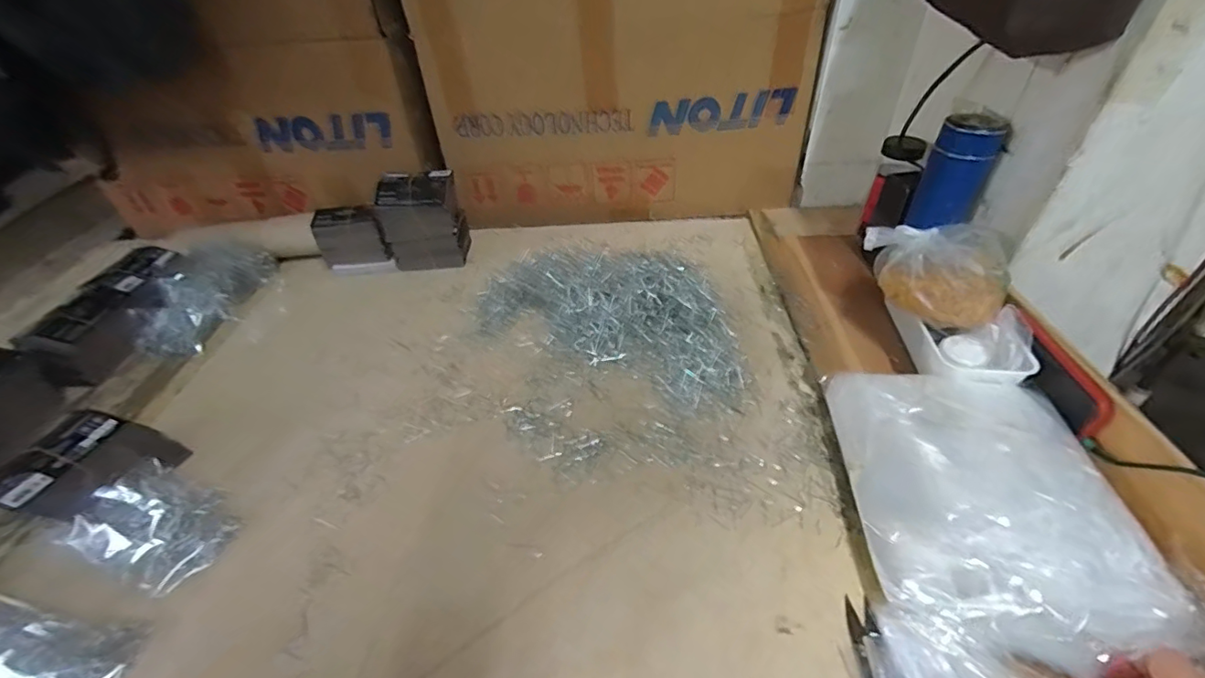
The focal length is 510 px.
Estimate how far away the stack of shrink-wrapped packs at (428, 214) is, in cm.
77.6
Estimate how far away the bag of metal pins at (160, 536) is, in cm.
48.2
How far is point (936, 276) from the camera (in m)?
0.535
